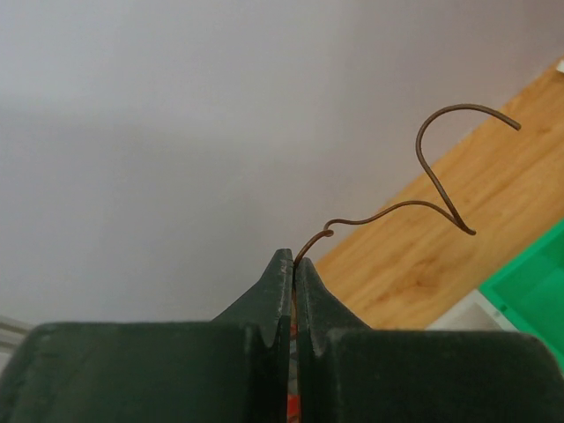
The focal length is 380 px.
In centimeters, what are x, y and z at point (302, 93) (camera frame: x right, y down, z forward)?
(2.6, -14.8, 47.8)

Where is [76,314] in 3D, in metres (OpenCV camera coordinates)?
(-0.297, 0.148, 0.556)

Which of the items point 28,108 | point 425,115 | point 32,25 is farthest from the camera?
point 425,115

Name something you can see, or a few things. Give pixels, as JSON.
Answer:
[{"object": "single dark brown cable", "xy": [467, 107]}]

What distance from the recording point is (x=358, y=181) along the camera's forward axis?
59.2 centimetres

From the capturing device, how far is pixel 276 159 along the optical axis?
52.1 cm

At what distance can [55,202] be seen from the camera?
45.3 cm

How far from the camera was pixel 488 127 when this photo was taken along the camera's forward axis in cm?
59.7

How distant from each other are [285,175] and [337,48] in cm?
18.0

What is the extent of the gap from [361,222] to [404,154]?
0.133 m

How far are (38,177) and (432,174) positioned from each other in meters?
0.540

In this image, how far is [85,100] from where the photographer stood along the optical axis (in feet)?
1.309

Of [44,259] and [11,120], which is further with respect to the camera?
[44,259]

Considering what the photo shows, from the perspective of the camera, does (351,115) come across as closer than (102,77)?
No

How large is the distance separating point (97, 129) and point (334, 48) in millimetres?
288

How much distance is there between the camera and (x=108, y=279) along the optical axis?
543 millimetres

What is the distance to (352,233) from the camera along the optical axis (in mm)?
652

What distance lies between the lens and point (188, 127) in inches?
17.87
